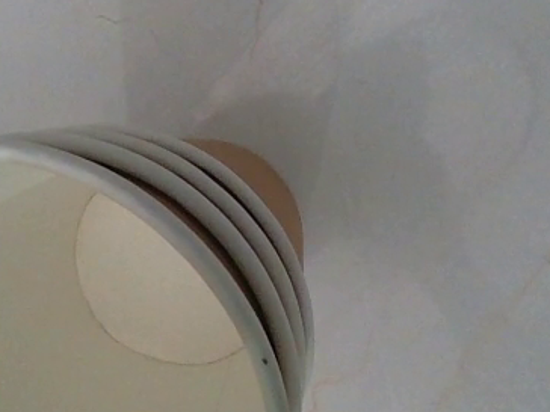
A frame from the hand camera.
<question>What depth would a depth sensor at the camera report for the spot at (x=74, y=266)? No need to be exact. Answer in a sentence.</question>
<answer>The z-distance from the camera to the spot at (x=74, y=266) is 17 centimetres.</answer>
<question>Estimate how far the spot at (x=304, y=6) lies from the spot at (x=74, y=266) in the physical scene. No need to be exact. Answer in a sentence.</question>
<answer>Between the spot at (x=74, y=266) and the spot at (x=304, y=6), the distance is 11 centimetres.</answer>
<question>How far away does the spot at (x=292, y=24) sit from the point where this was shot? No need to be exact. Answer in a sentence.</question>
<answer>The spot at (x=292, y=24) has a depth from the camera of 20 centimetres.</answer>
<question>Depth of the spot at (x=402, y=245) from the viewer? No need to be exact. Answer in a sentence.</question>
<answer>Measured from the camera, the spot at (x=402, y=245) is 21 centimetres away.</answer>
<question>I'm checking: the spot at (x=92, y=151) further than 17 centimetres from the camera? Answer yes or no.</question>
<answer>no</answer>
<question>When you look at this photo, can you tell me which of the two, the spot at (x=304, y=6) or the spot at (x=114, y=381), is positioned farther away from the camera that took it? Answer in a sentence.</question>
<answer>In terms of distance to the camera, between the spot at (x=304, y=6) and the spot at (x=114, y=381) the larger belongs to the spot at (x=304, y=6).</answer>
